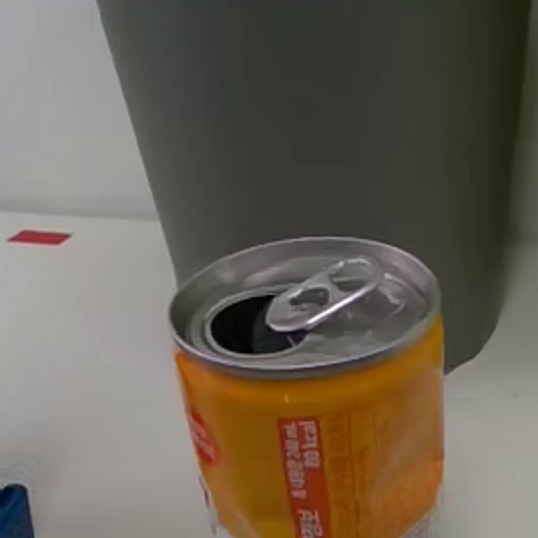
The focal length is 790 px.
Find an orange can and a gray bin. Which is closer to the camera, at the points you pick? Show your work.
Orange can: at (314, 404), depth ≈ 13.0 cm
Gray bin: at (360, 17), depth ≈ 26.2 cm
Comparison: 13.0 < 26.2
Closer to the camera: orange can
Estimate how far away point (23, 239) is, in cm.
55.0
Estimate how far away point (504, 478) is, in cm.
29.1
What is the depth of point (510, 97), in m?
0.326
